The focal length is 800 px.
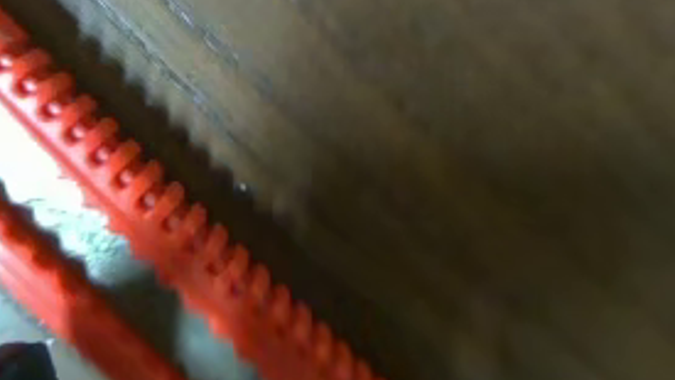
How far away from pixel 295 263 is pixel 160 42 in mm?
36

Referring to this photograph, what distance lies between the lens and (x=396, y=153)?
10.9cm

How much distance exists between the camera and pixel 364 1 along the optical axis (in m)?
0.10

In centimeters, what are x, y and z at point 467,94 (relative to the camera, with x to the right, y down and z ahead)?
(1.8, -1.3, 10.7)

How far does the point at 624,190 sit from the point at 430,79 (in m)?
0.03

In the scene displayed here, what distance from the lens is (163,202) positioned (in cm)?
10.5

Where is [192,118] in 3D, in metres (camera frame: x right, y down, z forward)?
(-0.019, -0.010, 0.108)

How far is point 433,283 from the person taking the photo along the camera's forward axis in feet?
0.38

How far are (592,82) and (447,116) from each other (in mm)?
20

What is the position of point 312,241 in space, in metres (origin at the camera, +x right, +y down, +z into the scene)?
(-0.003, 0.007, 0.113)

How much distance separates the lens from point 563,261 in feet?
0.37

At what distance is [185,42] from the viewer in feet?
0.34

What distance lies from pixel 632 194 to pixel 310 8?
0.171ft

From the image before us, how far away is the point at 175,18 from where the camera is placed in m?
0.10

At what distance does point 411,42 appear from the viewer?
10.5 centimetres

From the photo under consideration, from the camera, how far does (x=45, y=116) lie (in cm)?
10.0

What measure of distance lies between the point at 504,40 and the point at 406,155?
0.068 ft
